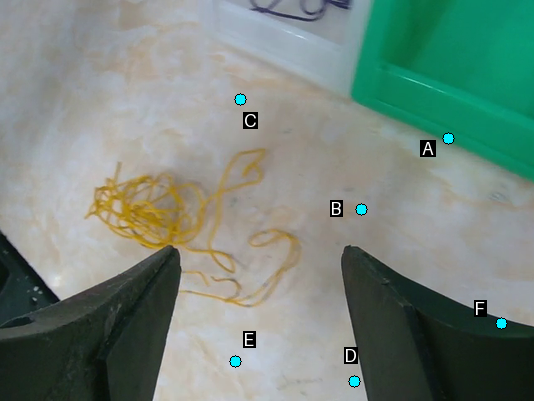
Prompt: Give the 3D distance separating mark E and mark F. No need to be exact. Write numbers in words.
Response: Two hundred sixteen millimetres

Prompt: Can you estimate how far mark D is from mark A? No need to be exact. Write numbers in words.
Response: One hundred fifty-seven millimetres

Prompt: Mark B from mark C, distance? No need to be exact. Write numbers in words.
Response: One hundred twenty-three millimetres

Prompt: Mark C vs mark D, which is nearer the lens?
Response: Mark D

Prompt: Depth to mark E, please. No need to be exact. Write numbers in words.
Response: Two hundred fifty-five millimetres

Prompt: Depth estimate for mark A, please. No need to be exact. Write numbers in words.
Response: One hundred ninety-six millimetres

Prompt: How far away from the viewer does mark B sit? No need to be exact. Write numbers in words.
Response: Two hundred thirty-five millimetres

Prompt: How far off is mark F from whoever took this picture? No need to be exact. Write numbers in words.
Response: Seventy-one millimetres

